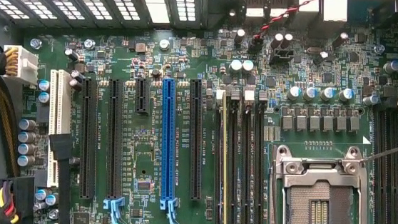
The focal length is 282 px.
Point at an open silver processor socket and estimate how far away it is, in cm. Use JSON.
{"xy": [322, 216], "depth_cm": 21.4}
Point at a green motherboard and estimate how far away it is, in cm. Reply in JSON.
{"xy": [153, 65], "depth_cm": 21.9}
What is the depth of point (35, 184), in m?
0.212
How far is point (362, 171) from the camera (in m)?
0.217
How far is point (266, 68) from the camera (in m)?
0.220
